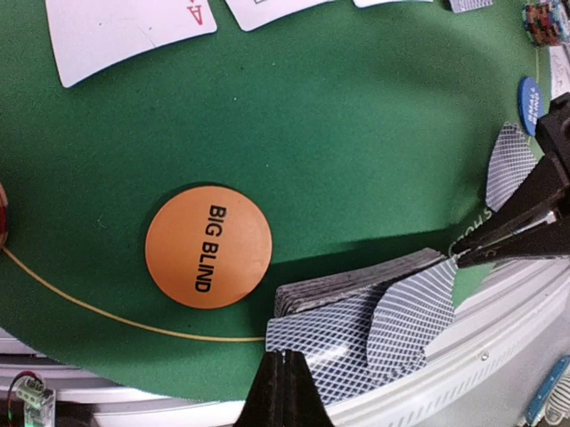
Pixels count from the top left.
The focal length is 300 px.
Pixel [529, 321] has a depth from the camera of 25.3 centimeters.
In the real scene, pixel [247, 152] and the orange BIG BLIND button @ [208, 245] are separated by 3.8 centimeters, point to point.
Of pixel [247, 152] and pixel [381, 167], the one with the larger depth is pixel [381, 167].
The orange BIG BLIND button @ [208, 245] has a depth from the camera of 10.9 centimeters.
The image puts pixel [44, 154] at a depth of 8.5 centimeters.
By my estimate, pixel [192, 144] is 10.4 centimeters from the camera.
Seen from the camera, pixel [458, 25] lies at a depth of 13.7 centimeters.
